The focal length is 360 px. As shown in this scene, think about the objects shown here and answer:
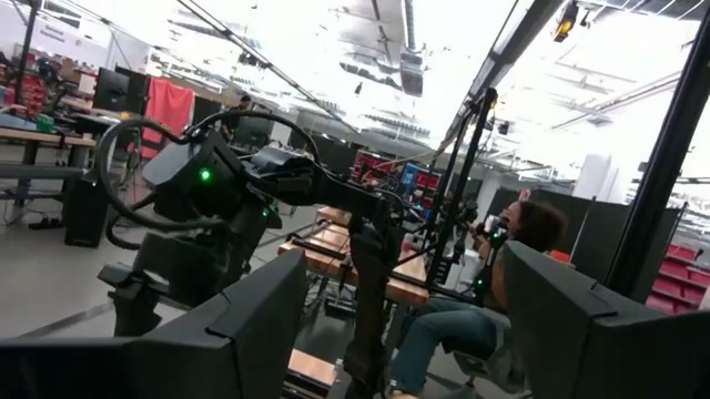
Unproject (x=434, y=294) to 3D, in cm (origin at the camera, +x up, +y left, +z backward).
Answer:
(-46.6, -39.0, -181.7)

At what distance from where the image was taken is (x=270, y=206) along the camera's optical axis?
1.340 feet

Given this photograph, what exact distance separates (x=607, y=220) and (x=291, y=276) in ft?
13.584

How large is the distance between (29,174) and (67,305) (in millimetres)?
1567

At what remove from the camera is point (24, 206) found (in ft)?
10.793

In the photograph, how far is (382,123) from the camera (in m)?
5.638

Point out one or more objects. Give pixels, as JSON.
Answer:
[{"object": "seated person", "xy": [448, 328]}]

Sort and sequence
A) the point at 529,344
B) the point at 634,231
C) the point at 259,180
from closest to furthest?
the point at 529,344 → the point at 259,180 → the point at 634,231

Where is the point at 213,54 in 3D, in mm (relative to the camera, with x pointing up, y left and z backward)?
(2173, 2114, -5251)

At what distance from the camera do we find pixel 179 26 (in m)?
5.112

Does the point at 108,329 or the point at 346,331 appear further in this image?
the point at 346,331

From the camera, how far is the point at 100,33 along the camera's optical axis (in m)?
4.723

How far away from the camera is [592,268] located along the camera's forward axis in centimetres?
334.5

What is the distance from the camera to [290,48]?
5.450 m

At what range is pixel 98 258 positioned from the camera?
2944 mm

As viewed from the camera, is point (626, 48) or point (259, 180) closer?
point (259, 180)

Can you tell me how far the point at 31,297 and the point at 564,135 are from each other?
19.239 ft

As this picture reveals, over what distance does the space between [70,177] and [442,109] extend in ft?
15.530
